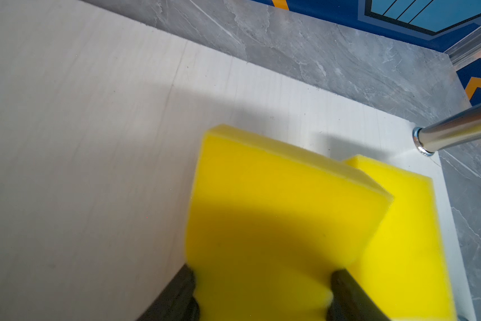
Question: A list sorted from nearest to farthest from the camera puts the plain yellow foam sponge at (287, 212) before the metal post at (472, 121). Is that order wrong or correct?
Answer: Correct.

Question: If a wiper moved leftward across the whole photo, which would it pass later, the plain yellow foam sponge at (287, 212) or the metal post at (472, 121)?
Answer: The plain yellow foam sponge.

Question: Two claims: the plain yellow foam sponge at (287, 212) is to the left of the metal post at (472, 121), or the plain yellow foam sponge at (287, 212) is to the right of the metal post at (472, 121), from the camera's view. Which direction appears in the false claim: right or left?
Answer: Right.

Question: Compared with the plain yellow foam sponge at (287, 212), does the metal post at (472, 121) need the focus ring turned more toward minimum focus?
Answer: No.

